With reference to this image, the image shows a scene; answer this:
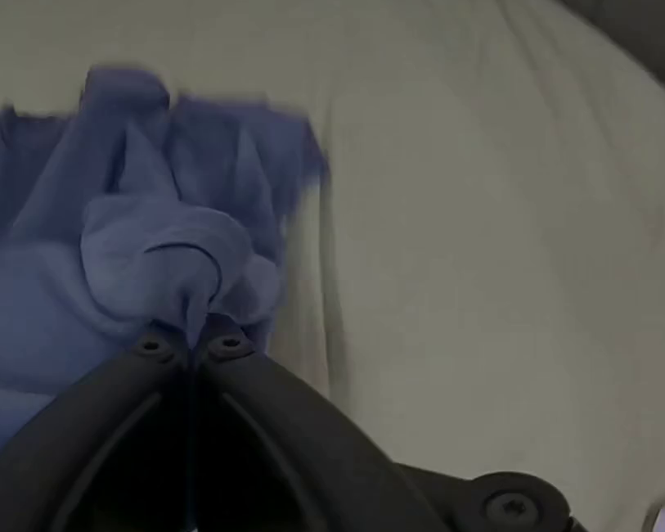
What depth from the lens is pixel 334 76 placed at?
0.423 meters

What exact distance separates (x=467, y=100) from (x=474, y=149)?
7.2 centimetres

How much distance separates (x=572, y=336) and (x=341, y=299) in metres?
0.166

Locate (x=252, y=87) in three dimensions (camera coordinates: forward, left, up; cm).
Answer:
(39.3, 6.9, 16.0)

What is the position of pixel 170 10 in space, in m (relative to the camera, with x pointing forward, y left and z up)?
(0.456, 0.181, 0.294)

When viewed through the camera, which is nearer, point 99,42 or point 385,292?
point 385,292

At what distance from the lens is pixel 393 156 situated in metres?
0.372

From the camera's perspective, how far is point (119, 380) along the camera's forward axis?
8.3 centimetres

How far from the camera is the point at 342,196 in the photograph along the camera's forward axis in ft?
1.111

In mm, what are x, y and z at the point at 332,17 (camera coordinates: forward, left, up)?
(495, -11, 286)

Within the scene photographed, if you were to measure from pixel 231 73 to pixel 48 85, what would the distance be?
0.578 feet

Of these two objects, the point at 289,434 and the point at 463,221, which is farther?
the point at 463,221

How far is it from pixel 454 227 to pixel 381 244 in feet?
0.198

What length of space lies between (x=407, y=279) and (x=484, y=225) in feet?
0.274

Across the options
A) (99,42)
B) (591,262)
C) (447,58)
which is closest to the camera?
(591,262)

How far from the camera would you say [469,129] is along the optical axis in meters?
0.408

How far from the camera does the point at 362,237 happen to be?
322 millimetres

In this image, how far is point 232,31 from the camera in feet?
1.464

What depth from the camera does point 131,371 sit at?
3.41 inches

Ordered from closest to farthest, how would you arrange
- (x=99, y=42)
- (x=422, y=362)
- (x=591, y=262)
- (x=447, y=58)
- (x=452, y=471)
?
(x=452, y=471) → (x=422, y=362) → (x=591, y=262) → (x=99, y=42) → (x=447, y=58)

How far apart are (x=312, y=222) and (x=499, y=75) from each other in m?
0.300

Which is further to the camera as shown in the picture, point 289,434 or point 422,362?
point 422,362

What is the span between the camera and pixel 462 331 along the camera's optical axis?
0.297 m
